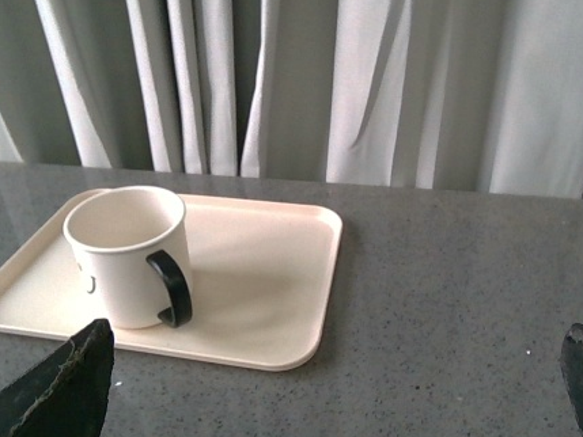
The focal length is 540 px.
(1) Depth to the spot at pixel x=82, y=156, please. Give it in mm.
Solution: approximately 708 mm
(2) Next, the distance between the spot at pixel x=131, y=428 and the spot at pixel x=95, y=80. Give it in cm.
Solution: approximately 43.4 cm
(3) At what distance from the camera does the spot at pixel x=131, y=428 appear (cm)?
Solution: approximately 36.5 cm
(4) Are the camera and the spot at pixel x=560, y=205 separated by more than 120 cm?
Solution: no
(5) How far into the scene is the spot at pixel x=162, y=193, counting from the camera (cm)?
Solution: approximately 46.5 cm
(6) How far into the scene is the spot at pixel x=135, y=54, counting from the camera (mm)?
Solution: approximately 629 mm
